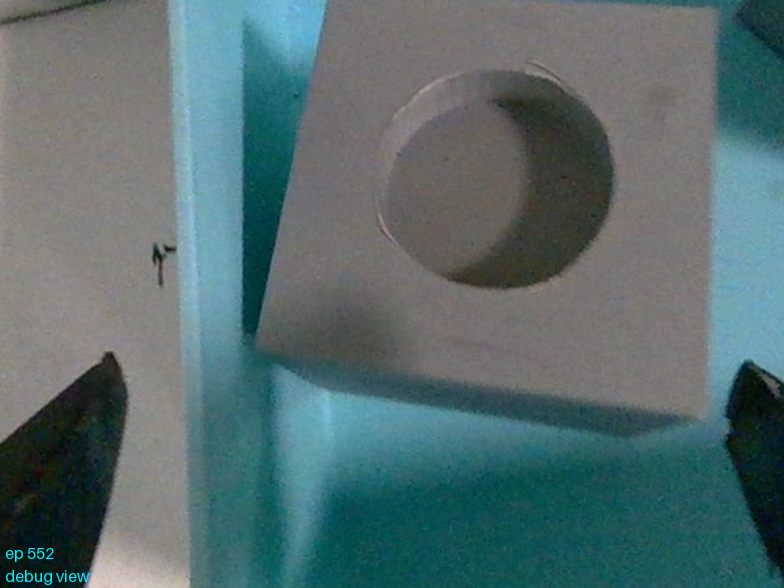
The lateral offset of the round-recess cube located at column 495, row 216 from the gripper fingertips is 1.0 inches to the right.
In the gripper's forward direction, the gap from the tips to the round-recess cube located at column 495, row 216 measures 2.7 inches.
